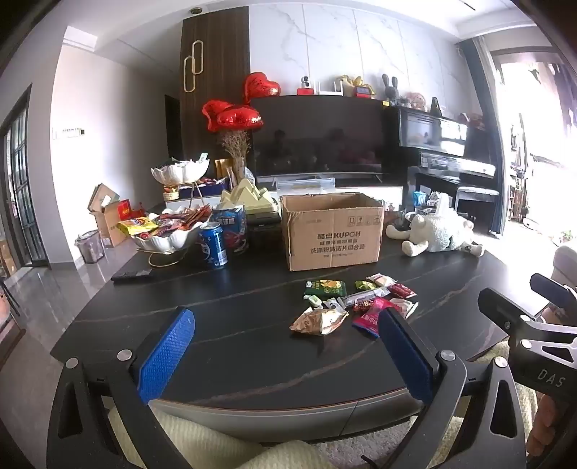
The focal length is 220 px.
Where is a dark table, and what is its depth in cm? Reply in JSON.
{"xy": [234, 314], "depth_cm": 40.4}
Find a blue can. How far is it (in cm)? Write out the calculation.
Location: (213, 244)
Edge pixels: (201, 247), (223, 243)
Size in pixels = sqrt((223 - 201)**2 + (247 - 243)**2) = 22 px
Real size ~ 5.7 cm
Depth = focal length * real size / size in pixels = 220 * 5.7 / 22 = 57.0 cm
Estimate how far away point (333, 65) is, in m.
1.51
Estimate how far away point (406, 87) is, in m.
1.58
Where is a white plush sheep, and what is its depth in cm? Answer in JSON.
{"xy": [437, 231], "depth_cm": 53.5}
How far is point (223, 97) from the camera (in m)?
1.57
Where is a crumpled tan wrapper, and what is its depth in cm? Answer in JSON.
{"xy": [317, 321], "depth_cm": 33.4}
